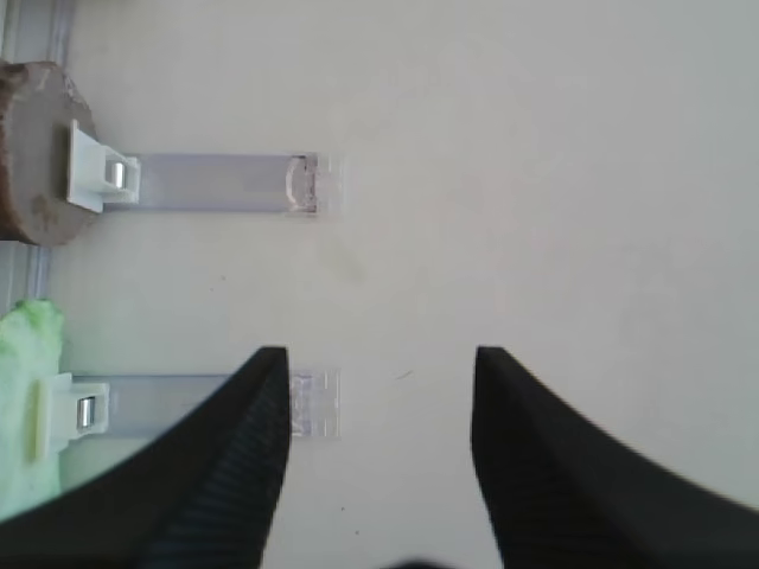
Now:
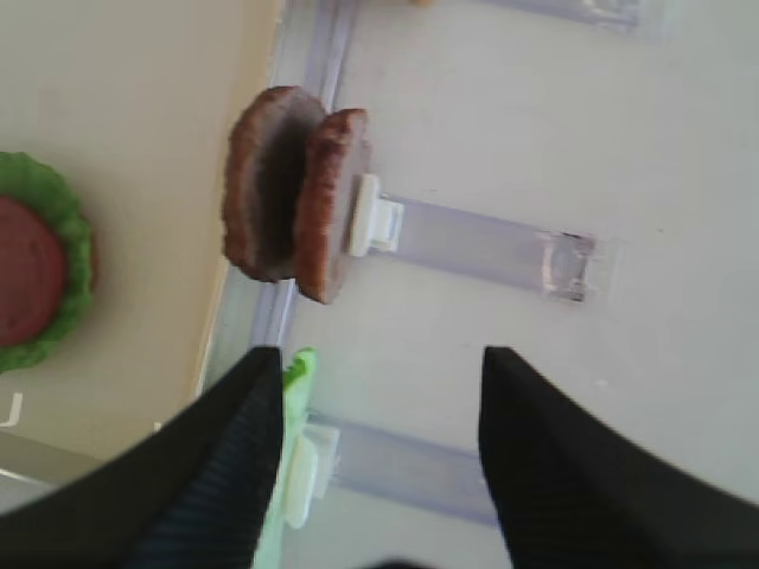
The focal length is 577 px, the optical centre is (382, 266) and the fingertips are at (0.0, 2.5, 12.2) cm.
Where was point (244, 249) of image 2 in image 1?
out of view
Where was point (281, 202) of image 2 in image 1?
out of view
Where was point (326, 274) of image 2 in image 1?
[15, 204]
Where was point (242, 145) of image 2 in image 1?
out of view
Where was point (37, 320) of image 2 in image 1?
out of view
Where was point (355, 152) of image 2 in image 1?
[46, 98]
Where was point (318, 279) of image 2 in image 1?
[10, 209]
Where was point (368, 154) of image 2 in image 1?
[86, 113]
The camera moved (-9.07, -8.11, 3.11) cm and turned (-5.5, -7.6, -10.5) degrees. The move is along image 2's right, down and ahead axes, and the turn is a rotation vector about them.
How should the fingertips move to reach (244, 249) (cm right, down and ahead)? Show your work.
Match in image 1: out of view, so can't triangulate
Depth by eye ≈ 24.1 cm
Right of the camera = (x - centre x) × depth / focal length = (244 - 382) × 24.1 / 577 = -5.8 cm
Down from the camera = (y - centre y) × depth / focal length = (249 - 266) × 24.1 / 577 = -0.7 cm
From the fingertips = (right, down, depth) - fingertips = (-5.8, -0.7, 24.1) - (0.0, 2.5, 12.2) = (-5.8, -3.2, 11.9) cm
Would the fingertips close on that exact spot? no
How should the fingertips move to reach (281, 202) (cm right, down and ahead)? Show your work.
Match in image 1: out of view, so can't triangulate
Depth by eye ≈ 26.0 cm
Right of the camera = (x - centre x) × depth / focal length = (281 - 382) × 26.0 / 577 = -4.6 cm
Down from the camera = (y - centre y) × depth / focal length = (202 - 266) × 26.0 / 577 = -2.9 cm
From the fingertips = (right, down, depth) - fingertips = (-4.6, -2.9, 26.0) - (0.0, 2.5, 12.2) = (-4.6, -5.4, 13.8) cm
Would the fingertips close on that exact spot? no
